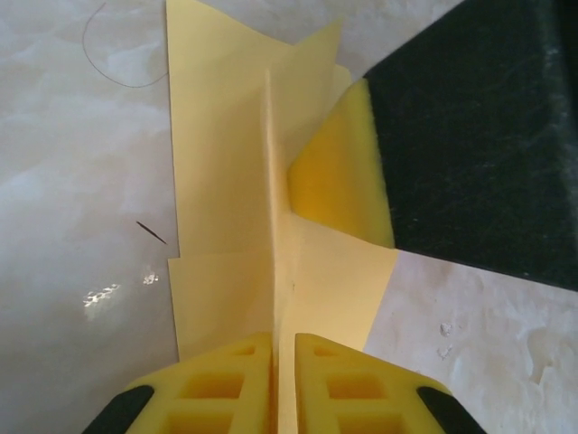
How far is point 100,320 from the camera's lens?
0.09 m

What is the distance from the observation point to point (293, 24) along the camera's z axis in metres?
0.17

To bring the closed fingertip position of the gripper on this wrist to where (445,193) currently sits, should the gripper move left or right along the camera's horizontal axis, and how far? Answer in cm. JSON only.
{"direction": "right", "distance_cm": 2.5}

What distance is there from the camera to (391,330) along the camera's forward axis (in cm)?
15.0

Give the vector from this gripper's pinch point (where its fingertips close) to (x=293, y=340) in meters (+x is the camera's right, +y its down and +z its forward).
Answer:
(0.003, 0.007, 0.027)

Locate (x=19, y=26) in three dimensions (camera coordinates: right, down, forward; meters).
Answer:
(-0.072, -0.053, 0.096)

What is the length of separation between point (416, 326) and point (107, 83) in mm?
154

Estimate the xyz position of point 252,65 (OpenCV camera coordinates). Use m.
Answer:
(-0.012, -0.062, 0.143)

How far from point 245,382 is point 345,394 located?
2.1cm

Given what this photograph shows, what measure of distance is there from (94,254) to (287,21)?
13.5 cm

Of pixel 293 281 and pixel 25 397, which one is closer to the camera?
pixel 25 397

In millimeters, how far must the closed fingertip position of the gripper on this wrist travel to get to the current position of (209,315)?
27

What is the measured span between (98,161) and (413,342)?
141 mm

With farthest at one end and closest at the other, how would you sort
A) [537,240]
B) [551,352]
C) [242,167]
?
[551,352] → [242,167] → [537,240]

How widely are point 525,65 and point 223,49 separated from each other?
0.11 meters

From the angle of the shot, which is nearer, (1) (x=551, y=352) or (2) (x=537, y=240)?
(2) (x=537, y=240)

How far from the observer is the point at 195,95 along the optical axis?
0.12 metres

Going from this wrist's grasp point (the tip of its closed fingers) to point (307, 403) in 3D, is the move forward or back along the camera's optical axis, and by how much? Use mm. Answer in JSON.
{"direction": "back", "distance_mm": 33}

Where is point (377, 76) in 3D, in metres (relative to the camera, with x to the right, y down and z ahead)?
(0.016, -0.025, 0.061)

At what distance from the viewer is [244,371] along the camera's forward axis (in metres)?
0.07

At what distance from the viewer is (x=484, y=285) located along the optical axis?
0.20m

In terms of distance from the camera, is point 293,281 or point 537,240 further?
point 293,281

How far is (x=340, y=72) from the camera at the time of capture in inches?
7.03

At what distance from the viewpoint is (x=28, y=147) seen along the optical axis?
0.295 ft

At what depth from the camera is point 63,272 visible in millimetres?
87

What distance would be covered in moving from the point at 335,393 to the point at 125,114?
9.6cm

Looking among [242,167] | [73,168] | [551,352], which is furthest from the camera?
[551,352]
